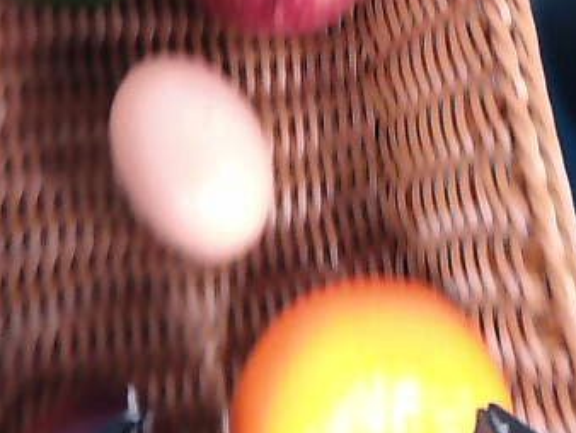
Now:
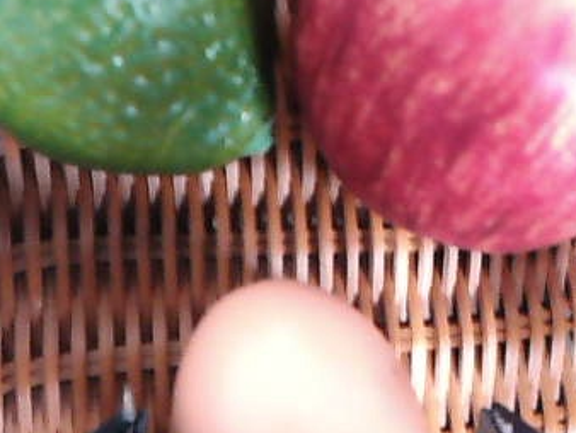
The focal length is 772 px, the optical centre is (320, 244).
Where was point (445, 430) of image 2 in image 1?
[291, 175]
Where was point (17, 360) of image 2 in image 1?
[9, 140]
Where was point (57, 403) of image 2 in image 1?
[38, 168]
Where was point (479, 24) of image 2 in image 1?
out of view
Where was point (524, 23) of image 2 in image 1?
out of view
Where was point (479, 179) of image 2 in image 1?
out of view
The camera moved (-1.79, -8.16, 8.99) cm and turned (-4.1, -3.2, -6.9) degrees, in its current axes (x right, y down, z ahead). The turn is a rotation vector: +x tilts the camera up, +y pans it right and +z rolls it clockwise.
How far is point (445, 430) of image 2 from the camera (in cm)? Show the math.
Match in image 1: (291, 175)
Lens distortion: small
With the camera's turn undone = (291, 175) rotated by (4.1, 3.2, 6.9) degrees = (346, 119)
Shift in y = 119 - 430 = -311 px
Pixels from centre = 119 - 244 = -125 px
Depth = (focal length · move down - pixels from centre · move ahead) / shift = (772 · (-8.16) - (-125) · 8.99) / (-311) = (-6299.52 - (-1123.75)) / (-311) = -5175.77 / (-311) = 16.6 cm
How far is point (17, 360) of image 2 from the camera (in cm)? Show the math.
Match in image 1: (9, 140)
Lens distortion: small
With the camera's turn undone = (9, 140) rotated by (4.1, 3.2, 6.9) degrees = (72, 52)
Shift in y = 52 - 360 = -308 px
Pixels from centre = 52 - 244 = -192 px
Depth = (focal length · move down - pixels from centre · move ahead) / shift = (772 · (-8.16) - (-192) · 8.99) / (-308) = (-6299.52 - (-1726.08)) / (-308) = -4573.44 / (-308) = 14.8 cm
